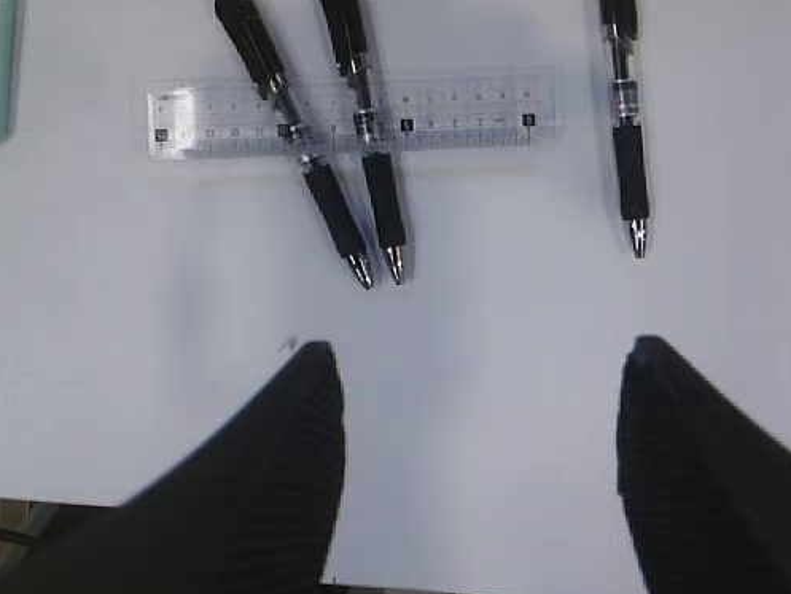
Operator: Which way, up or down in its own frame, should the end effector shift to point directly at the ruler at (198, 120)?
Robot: down
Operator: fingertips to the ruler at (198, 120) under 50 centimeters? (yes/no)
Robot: yes
